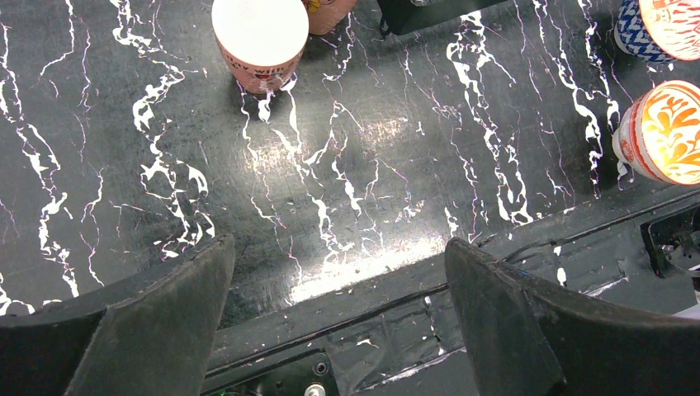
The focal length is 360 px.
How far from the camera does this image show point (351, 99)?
1.181 ft

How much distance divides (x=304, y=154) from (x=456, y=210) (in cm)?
17.1

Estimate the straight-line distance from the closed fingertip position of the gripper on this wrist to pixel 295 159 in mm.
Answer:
207

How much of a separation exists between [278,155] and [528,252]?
294mm

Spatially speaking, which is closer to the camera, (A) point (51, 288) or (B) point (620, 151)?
(A) point (51, 288)

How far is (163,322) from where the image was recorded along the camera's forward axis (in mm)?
92

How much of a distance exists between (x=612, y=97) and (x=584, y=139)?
0.237ft

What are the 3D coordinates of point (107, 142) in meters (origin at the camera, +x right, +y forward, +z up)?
(-0.205, 0.306, 0.051)

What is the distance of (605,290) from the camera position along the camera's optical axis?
0.41m

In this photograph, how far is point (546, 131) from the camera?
412 millimetres

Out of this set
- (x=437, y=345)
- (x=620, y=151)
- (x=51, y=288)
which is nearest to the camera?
(x=51, y=288)

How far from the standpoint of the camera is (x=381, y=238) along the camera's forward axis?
357 millimetres

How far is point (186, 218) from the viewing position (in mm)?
317

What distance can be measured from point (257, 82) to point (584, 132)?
0.39 meters

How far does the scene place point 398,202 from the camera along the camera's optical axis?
0.36 m

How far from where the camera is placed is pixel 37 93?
0.974ft

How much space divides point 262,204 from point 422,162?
0.17 meters

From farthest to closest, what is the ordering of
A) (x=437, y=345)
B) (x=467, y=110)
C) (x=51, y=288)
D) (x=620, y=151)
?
(x=620, y=151) → (x=467, y=110) → (x=437, y=345) → (x=51, y=288)

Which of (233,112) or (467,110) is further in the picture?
(467,110)

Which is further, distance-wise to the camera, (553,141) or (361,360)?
(553,141)

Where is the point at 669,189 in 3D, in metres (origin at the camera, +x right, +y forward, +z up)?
(0.416, 0.450, 0.015)

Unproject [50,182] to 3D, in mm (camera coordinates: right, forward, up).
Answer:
(-245, 295, 16)

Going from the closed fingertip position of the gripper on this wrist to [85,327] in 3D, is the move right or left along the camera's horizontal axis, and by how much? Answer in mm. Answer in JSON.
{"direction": "left", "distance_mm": 45}

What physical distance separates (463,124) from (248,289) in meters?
0.28

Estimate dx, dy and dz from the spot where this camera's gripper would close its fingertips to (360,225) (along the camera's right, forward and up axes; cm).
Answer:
(1.9, 20.4, -0.6)

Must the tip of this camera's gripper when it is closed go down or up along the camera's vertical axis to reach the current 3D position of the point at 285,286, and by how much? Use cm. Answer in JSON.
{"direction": "down", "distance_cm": 6.2}

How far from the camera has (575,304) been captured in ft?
0.26
